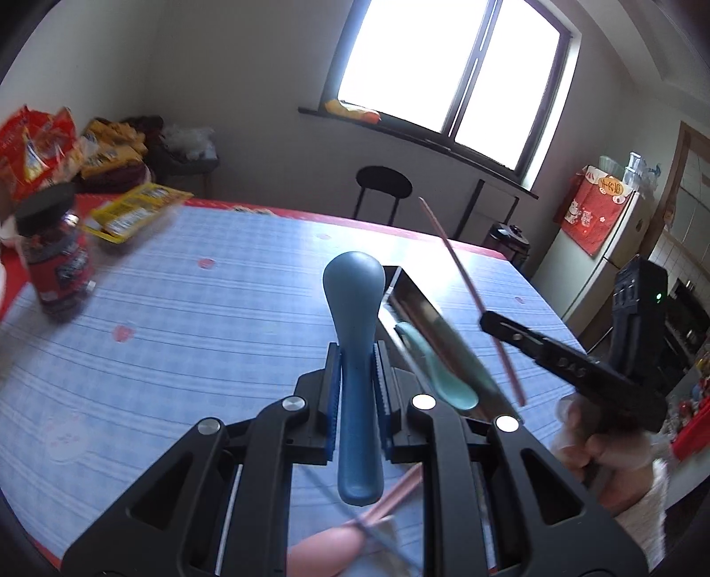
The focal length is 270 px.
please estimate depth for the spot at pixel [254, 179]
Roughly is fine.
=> Close to 113cm.
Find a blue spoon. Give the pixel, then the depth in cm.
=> [355, 311], 14cm
